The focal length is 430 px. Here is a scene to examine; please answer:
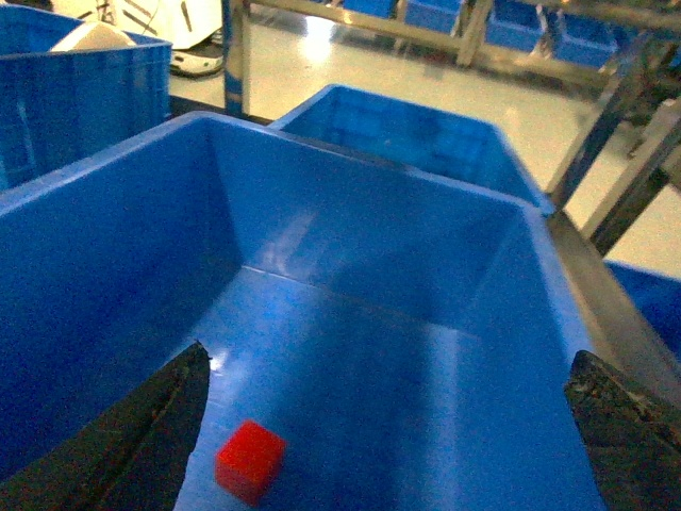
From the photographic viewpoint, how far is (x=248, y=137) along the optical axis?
0.43m

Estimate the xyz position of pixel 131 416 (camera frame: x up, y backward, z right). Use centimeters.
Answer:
(-2.6, -7.4, -3.8)

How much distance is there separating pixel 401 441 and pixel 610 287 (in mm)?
437

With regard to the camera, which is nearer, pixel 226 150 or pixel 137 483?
pixel 137 483

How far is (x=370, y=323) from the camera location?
0.48m

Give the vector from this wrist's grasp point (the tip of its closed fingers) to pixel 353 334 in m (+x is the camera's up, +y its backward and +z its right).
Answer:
(-0.052, -0.355, -0.003)

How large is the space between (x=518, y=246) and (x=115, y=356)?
14.49 inches

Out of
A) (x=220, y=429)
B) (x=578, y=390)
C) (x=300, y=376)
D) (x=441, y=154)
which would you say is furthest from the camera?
(x=441, y=154)

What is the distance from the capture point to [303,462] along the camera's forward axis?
1.080 ft

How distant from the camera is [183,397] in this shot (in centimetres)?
8.4

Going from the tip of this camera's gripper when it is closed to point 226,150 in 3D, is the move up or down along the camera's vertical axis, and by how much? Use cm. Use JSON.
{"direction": "up", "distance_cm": 14.0}

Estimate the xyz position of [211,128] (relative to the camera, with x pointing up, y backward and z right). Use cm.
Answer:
(13.8, -42.9, -13.8)

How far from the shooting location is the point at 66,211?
0.898 feet

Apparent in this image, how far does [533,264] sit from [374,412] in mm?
186

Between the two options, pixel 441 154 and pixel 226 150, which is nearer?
pixel 226 150

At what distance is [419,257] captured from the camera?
0.46 metres

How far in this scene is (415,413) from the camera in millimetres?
388

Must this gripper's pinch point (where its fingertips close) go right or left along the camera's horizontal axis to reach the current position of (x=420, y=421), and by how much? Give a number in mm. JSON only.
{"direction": "right", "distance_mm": 56}

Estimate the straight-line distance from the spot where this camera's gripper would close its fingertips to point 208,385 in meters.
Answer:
0.04

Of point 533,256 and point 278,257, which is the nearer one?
point 533,256

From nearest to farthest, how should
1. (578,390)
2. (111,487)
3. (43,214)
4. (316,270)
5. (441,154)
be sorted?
(111,487), (578,390), (43,214), (316,270), (441,154)

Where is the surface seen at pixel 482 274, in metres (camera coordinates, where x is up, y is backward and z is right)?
(-0.010, -0.447, 0.140)

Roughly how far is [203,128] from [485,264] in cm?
31.7

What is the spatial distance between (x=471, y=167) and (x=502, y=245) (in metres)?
0.44

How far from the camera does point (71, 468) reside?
6.4 cm

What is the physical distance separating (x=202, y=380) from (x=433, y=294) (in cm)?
40.1

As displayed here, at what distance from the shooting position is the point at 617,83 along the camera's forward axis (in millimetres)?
676
